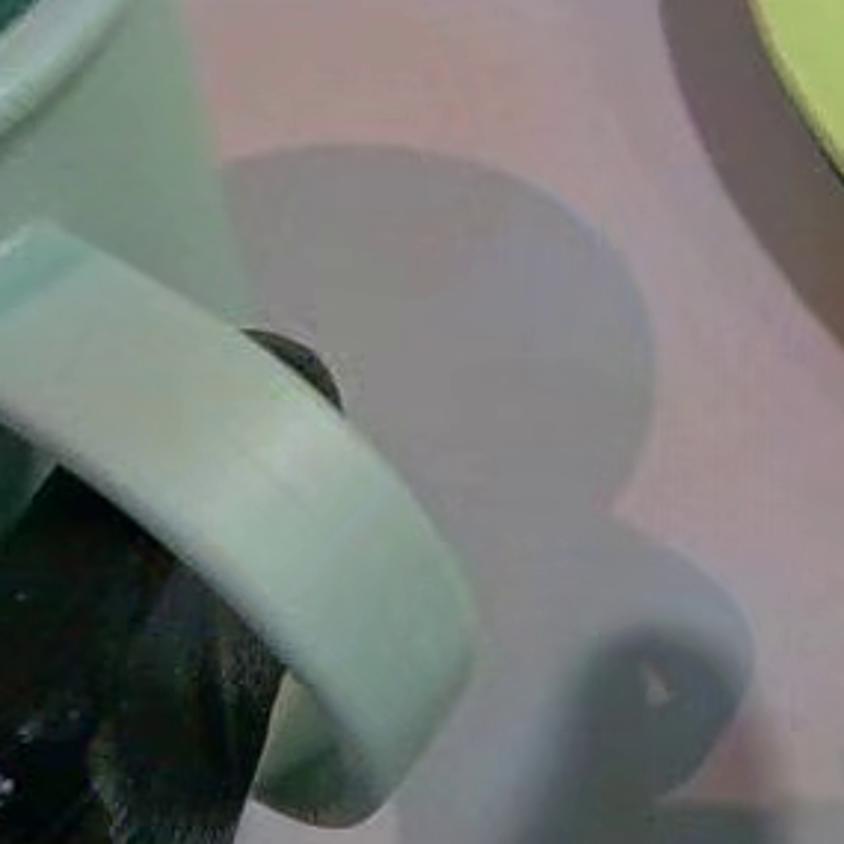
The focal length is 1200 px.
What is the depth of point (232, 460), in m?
0.068
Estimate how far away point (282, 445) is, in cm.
6.9
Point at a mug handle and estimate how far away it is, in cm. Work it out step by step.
Pixel: (78, 350)
Opposite edges: (9, 241), (419, 750)
Apparent span = sqrt((419 - 9)^2 + (750 - 241)^2) = 654 px
Actual span: about 4.2 cm
Depth = focal length * actual span / apparent span = 1200 * 4.2 / 654 = 7.7 cm
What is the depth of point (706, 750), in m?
0.131
